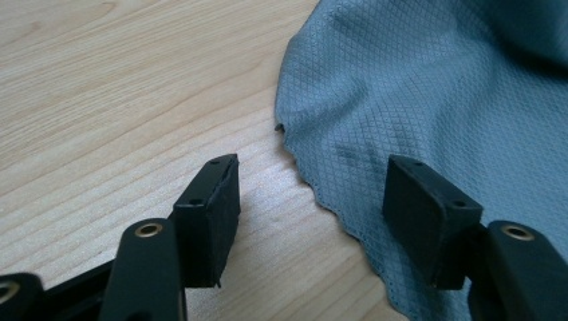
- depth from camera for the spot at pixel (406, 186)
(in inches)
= 3.2
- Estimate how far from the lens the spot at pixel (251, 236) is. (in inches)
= 4.1
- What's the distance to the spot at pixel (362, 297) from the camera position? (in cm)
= 9.4
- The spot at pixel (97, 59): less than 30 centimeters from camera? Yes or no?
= Yes
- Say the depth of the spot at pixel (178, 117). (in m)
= 0.131
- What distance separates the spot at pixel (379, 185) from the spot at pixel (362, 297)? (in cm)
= 3.7
